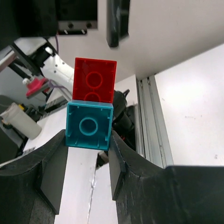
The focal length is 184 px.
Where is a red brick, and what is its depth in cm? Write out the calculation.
Position in the image: (94, 81)
Endpoints: (74, 78), (114, 82)
Size in pixels = √((114 - 74)² + (82 - 78)²) = 40 px
Actual size ≈ 3.2 cm
Distance from the camera = focal length · actual size / size in pixels = 184 · 3.2 / 40 = 14.7 cm
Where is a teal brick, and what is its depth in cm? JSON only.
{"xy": [88, 126], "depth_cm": 13.4}
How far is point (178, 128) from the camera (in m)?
0.462
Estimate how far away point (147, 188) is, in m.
0.047
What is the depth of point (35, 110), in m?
2.681
